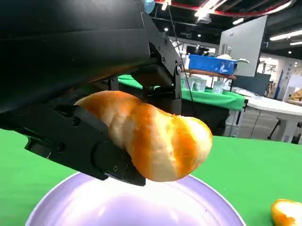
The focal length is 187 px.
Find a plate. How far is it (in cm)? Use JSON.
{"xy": [137, 207], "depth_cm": 21.1}
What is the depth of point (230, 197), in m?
0.25
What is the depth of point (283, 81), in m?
5.11
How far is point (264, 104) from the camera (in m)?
0.99
